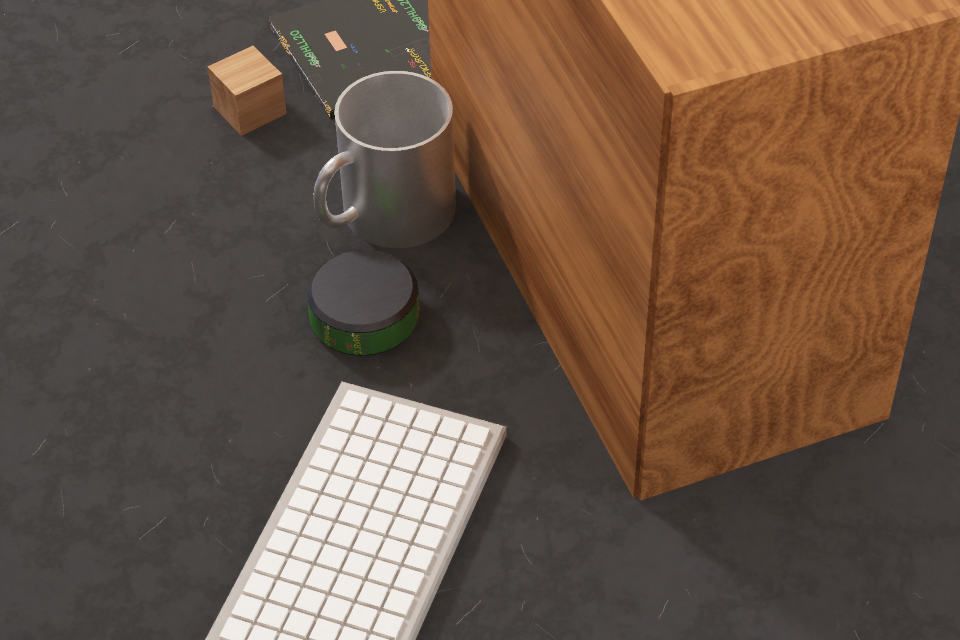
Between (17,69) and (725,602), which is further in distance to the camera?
(17,69)

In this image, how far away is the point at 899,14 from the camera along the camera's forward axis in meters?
1.135

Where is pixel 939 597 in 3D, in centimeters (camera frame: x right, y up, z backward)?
(31.4, -19.0, -132.1)

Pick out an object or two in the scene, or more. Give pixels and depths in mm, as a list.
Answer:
- block [247, 90]: 1607 mm
- can [363, 302]: 1461 mm

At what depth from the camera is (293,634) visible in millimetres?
1292

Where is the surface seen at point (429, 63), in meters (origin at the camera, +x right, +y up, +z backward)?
(-0.044, 0.223, -1.680)

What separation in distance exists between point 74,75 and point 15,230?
190 millimetres

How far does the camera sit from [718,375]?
130.3 cm

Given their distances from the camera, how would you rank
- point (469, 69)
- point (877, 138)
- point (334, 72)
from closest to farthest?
point (877, 138) → point (469, 69) → point (334, 72)

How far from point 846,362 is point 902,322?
0.047 metres

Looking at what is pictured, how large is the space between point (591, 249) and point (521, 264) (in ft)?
0.612

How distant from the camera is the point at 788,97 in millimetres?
1127

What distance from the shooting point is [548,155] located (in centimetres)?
133.9

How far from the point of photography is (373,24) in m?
1.716

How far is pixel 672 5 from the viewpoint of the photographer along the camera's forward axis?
3.750 feet

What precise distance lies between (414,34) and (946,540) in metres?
0.662

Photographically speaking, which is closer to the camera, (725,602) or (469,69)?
(725,602)

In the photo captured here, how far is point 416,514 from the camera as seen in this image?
1.352 metres
